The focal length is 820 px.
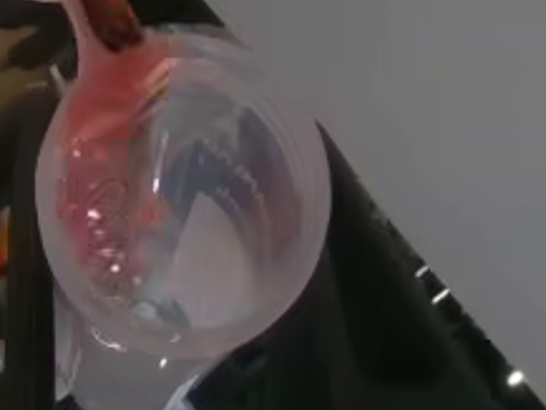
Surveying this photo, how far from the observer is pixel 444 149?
0.476 m

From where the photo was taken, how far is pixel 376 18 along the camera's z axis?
481 mm

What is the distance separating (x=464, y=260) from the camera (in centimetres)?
49.0

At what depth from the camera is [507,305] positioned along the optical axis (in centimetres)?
48.4

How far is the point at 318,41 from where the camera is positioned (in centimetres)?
50.7

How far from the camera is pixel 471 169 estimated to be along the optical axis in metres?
0.472

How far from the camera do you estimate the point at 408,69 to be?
1.562 ft

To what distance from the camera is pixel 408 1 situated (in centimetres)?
46.3
